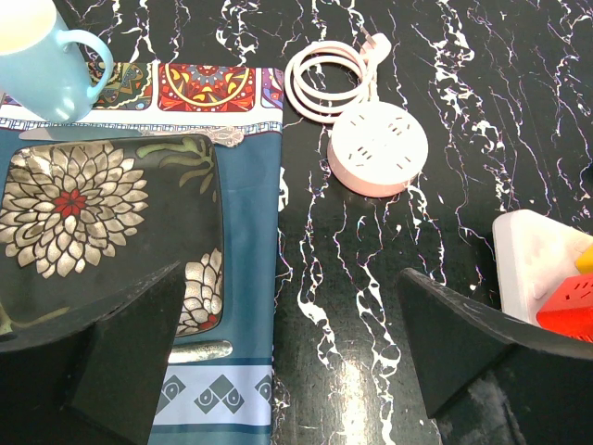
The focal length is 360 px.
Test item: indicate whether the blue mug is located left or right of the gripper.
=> left
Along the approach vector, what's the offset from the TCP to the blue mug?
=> 0.222 metres
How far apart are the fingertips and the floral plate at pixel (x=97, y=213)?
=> 0.268 metres
